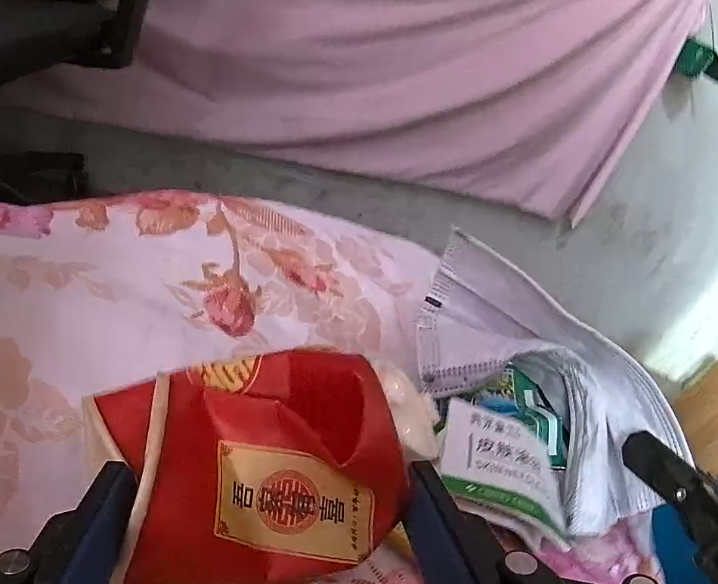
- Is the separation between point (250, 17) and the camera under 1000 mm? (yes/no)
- yes
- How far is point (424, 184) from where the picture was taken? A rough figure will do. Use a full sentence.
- Point (424, 184) lies at roughly 1148 mm from the camera.
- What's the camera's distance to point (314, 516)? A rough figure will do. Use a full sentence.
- Looking through the camera, point (314, 516) is about 100 mm away.
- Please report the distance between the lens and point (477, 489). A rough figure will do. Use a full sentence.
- Seen from the camera, point (477, 489) lies at a depth of 157 mm.
